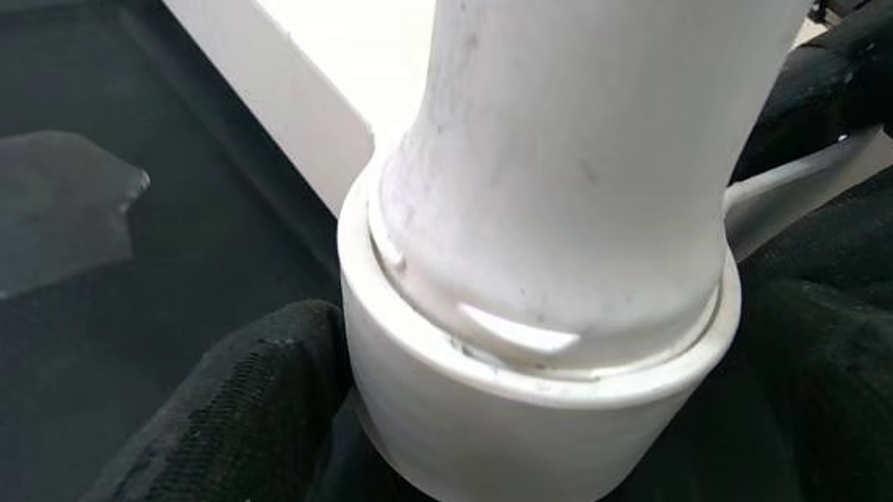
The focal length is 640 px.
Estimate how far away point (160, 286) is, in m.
0.127
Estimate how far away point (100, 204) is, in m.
0.140
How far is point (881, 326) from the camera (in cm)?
7.3
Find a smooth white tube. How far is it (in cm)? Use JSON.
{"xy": [620, 16], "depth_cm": 5.2}
